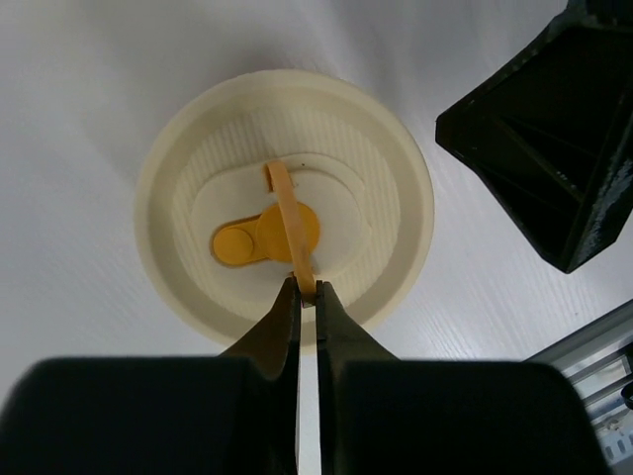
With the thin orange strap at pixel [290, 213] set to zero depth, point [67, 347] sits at 92 mm.
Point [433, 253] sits 234 mm from the camera.
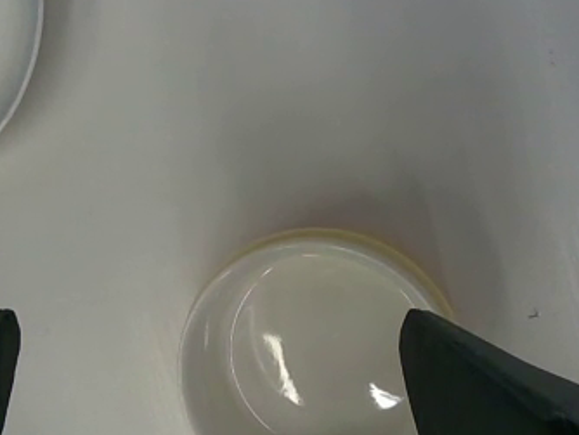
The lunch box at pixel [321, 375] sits 312 mm from the camera.
